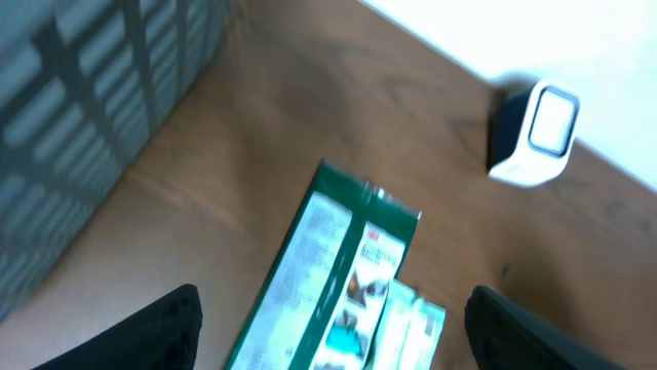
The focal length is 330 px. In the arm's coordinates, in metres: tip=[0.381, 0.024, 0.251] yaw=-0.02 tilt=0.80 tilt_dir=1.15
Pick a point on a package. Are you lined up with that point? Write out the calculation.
Package: pixel (309, 330)
Spot straight below the gripper: (229, 283)
Gap right in the picture: about 0.079 m
Gap up in the picture: about -0.044 m
Picture right, in the arm's axes = (cos(yaw), sin(yaw)) = (cos(-0.02), sin(-0.02)) = (1.000, -0.020)
Picture up, in the arm's axes = (-sin(yaw), cos(yaw)) = (0.020, 1.000)
Move = gap right * picture right + gap up * picture up = 0.079 * (1.000, -0.020) + (-0.044) * (0.020, 1.000) = (0.078, -0.046) m
Target = tip + move = (0.381, 0.024) + (0.078, -0.046) = (0.459, -0.022) m
Distance to move = sqrt(0.078^2 + (-0.046)^2) = 0.091 m
Lined up (within 0.02 m)? 0.091 >= 0.02, so no
